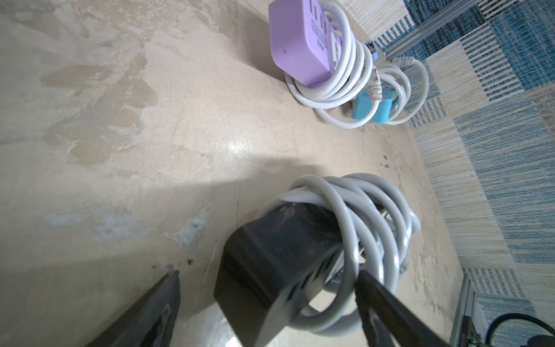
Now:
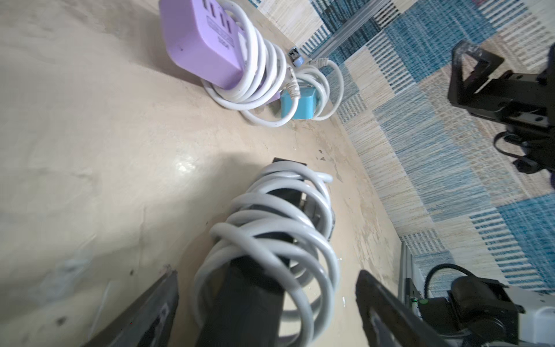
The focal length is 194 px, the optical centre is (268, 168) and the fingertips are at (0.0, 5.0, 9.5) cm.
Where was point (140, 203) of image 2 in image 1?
[237, 183]
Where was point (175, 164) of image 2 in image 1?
[262, 154]
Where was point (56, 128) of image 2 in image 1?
[188, 114]
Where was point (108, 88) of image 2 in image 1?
[220, 82]
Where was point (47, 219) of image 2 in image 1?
[183, 185]
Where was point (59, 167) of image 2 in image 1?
[190, 146]
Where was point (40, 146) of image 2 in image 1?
[180, 127]
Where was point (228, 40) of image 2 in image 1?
[323, 42]
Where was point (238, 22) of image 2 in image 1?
[332, 22]
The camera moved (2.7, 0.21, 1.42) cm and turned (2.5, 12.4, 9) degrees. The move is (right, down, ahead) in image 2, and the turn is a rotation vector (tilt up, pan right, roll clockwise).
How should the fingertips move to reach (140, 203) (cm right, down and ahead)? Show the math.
Same point in image 1: (237, 183)
Lens distortion: small
Without the rotation = (237, 183) rotated by (-2.5, -12.4, -9) degrees = (195, 201)
Shift in x = 195 - 140 = 55 px
Pixels from centre = 195 - 268 = -73 px
Depth = (focal length * move right - pixels from centre * move ahead) / shift = (194 * 2.7 - (-73) * 1.42) / 55 = (523.8 - (-103.66)) / 55 = 627.46 / 55 = 11.4 cm
Right of the camera ≈ -7.5 cm
Down from the camera ≈ 1.9 cm
Offset = (right, down, depth) - fingertips = (-7.5, 1.9, 11.4) - (0.0, 5.0, 9.5) = (-7.5, -3.1, 1.9) cm
Is that point where the fingertips would close? no
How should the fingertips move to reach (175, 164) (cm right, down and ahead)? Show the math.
Same point in image 1: (262, 154)
Lens distortion: small
Without the rotation = (262, 154) rotated by (-2.5, -12.4, -9) degrees = (218, 167)
Shift in x = 218 - 175 = 43 px
Pixels from centre = 218 - 268 = -50 px
Depth = (focal length * move right - pixels from centre * move ahead) / shift = (194 * 2.7 - (-50) * 1.42) / 43 = (523.8 - (-71)) / 43 = 594.8 / 43 = 13.8 cm
Right of the camera = (x - centre x) * depth / focal length = (175 - 268) * 13.8 / 194 = -6.6 cm
Down from the camera = (y - centre y) * depth / focal length = (164 - 168) * 13.8 / 194 = -0.3 cm
Offset = (right, down, depth) - fingertips = (-6.6, -0.3, 13.8) - (0.0, 5.0, 9.5) = (-6.6, -5.3, 4.3) cm
Is that point where the fingertips would close? no
